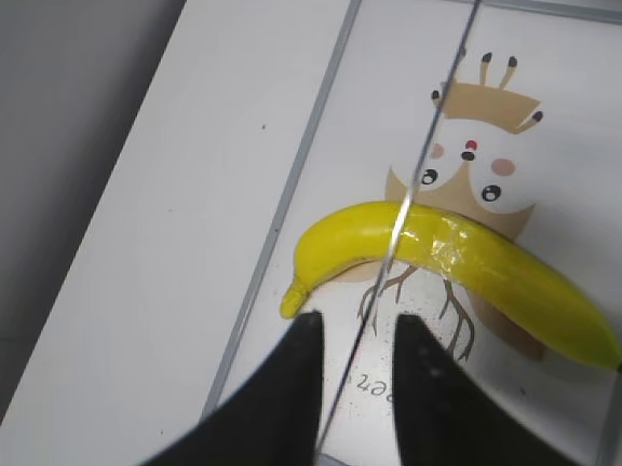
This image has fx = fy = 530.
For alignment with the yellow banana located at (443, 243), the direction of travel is right.
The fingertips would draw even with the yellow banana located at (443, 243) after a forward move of 15.8 cm.
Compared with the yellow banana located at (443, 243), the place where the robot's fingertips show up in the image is lower.
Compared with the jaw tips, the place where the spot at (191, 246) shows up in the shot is higher.
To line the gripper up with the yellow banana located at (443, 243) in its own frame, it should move 4.7 cm to the right and 4.1 cm down.
